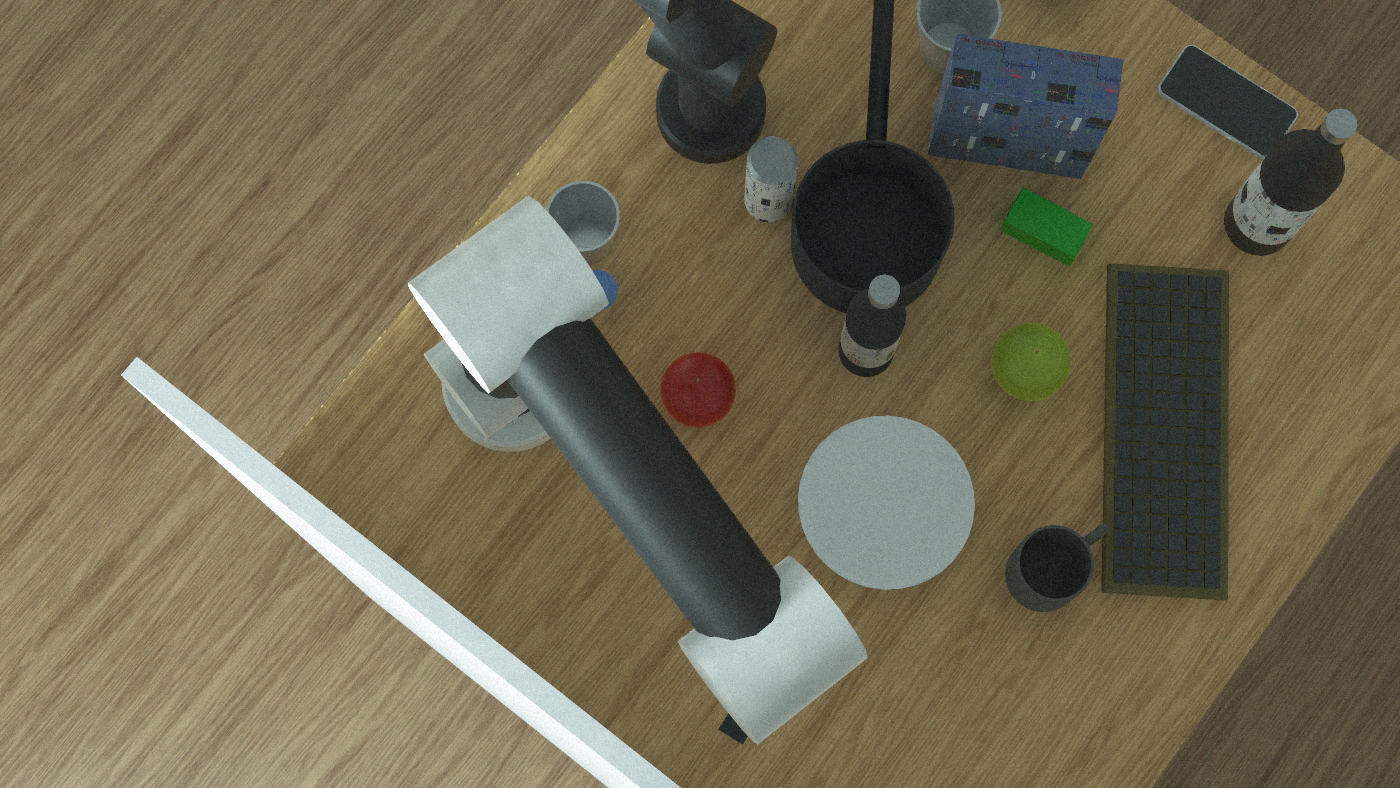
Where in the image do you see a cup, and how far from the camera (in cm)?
(951, 21), 231.4 cm

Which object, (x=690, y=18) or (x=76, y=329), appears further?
(x=76, y=329)

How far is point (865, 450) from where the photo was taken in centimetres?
219.3

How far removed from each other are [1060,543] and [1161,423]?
0.170 meters

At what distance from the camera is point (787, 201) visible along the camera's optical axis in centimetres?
221.6

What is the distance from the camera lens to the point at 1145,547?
7.104 ft

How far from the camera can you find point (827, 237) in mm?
2258

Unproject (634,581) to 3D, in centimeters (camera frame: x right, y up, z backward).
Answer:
(-6.9, -19.7, -217.4)

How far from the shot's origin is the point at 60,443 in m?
3.090

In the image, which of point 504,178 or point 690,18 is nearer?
point 690,18

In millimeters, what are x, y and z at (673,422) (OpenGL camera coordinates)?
(-28, -30, -2214)

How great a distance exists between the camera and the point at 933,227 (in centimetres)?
226.1

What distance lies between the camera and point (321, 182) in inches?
125.42

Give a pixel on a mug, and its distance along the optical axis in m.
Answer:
[1051,567], 2.173 m

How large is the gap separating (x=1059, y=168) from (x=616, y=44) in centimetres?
115.2

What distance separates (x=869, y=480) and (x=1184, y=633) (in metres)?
0.364

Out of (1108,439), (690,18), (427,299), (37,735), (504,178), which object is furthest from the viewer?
(504,178)

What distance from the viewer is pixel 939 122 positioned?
2186 mm

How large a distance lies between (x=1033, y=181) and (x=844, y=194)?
0.209m
